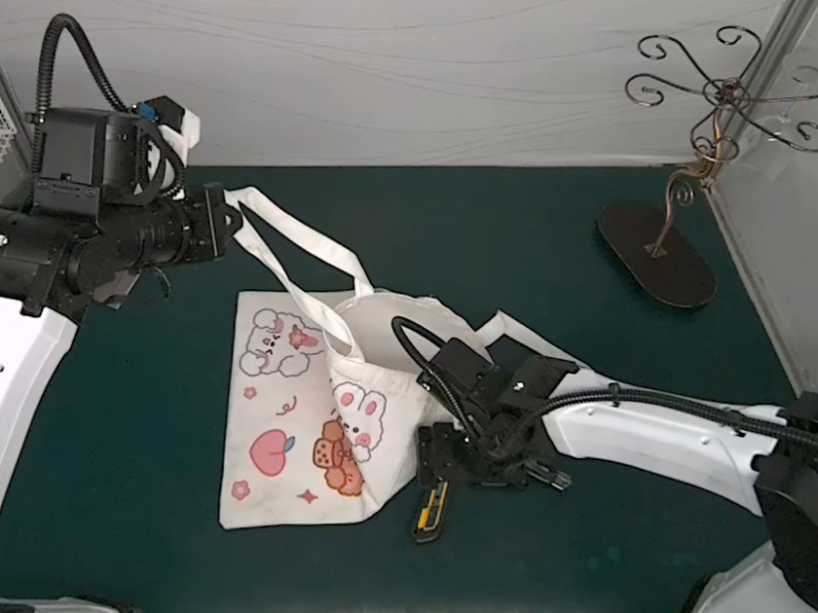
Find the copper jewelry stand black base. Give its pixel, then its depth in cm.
(634, 235), 111.1 cm
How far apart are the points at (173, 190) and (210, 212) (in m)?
0.04
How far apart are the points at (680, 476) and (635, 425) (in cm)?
4.6
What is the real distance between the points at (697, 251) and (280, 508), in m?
0.74
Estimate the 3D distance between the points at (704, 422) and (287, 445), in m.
0.53
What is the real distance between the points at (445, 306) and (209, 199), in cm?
41.7
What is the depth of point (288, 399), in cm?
95.3
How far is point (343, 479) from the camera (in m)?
0.89
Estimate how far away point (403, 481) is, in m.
0.84
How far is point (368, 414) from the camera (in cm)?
82.3
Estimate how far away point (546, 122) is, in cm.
122.2
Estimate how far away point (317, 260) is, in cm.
79.7
